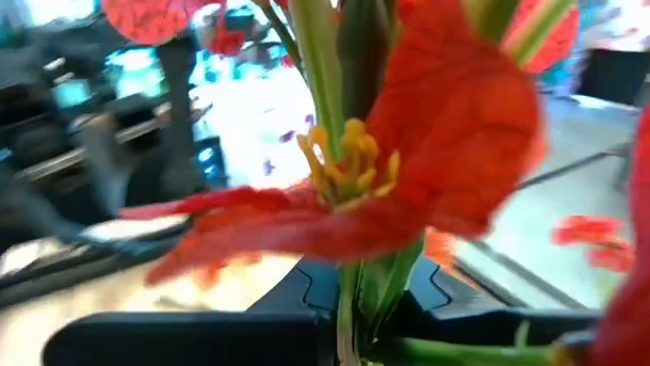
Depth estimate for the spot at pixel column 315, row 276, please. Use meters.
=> 0.07 meters
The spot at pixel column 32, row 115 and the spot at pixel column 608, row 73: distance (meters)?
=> 4.79 meters
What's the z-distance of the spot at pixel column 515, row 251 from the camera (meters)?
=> 1.99 meters
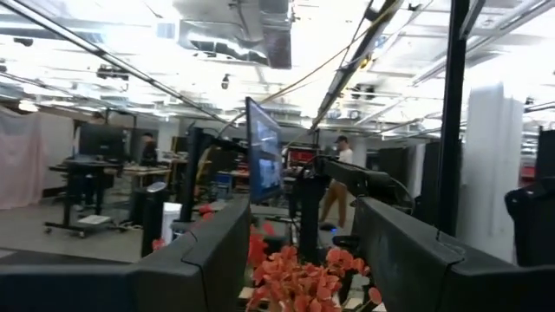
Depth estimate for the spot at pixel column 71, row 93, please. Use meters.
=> 4.59 meters
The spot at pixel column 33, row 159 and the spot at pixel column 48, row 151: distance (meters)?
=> 0.21 meters
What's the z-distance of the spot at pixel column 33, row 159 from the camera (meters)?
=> 4.12 meters
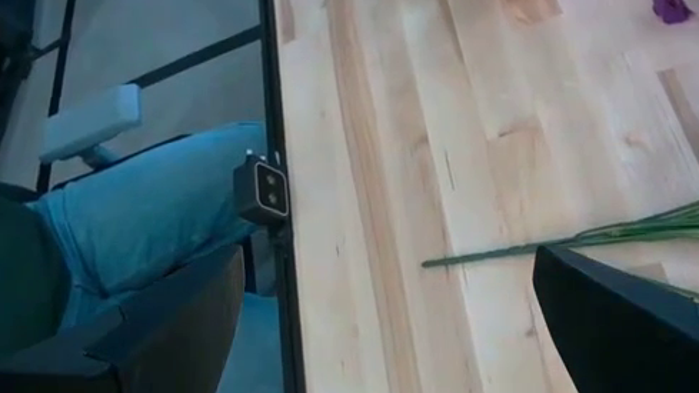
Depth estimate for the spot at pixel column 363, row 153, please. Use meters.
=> 0.43 meters
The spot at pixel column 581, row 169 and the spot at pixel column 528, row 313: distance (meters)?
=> 0.11 meters
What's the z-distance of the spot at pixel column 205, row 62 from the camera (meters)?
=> 1.88 meters
